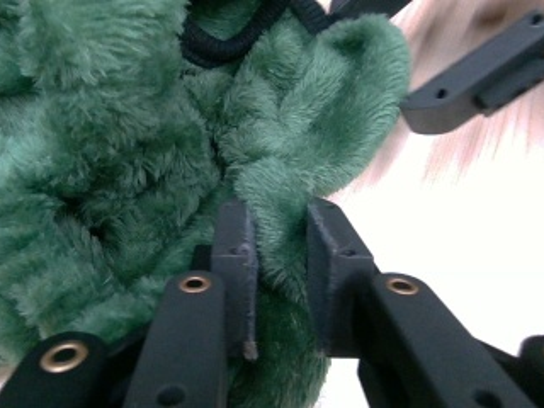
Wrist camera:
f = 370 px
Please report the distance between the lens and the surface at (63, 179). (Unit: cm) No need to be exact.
8 cm

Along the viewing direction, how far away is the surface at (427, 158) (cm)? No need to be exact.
14 cm

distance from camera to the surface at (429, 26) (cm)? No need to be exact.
17 cm

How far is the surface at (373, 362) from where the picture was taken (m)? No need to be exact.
0.07 m

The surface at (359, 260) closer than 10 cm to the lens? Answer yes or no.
yes

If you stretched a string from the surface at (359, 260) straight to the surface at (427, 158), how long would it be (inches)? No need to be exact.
3 in

